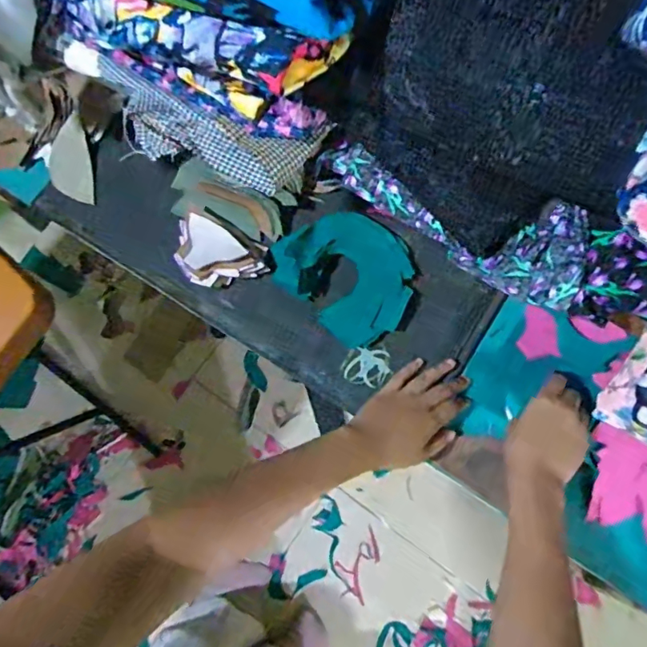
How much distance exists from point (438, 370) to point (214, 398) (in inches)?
30.24

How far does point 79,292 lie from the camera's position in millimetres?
1292

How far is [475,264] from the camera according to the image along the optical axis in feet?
0.93

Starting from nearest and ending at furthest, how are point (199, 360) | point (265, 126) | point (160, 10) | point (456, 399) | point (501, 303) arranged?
point (160, 10) < point (265, 126) < point (456, 399) < point (501, 303) < point (199, 360)

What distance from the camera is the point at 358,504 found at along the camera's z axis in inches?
44.31

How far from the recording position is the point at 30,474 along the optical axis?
113.7 centimetres

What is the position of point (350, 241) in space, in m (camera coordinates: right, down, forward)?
(0.031, -0.094, 0.575)

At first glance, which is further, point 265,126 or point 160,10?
point 265,126

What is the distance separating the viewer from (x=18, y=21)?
35.2cm

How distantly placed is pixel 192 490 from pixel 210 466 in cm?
6.4

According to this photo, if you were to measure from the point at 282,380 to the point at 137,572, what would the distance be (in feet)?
1.67

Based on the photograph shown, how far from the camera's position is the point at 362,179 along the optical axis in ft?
1.03

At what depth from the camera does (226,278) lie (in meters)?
0.57

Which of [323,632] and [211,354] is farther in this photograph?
[211,354]

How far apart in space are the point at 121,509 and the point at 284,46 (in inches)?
44.00

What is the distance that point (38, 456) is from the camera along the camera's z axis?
1.15m

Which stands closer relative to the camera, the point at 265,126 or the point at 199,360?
the point at 265,126

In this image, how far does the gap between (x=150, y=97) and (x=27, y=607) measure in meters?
1.12

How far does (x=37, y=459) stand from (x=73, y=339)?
296 mm

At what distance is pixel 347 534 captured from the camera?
110.7cm

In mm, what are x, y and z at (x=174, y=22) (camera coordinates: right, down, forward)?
(-74, -149, 250)

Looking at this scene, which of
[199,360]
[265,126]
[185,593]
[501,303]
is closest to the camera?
[265,126]

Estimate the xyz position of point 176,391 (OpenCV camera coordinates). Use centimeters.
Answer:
(-35.4, 16.5, 121.4)
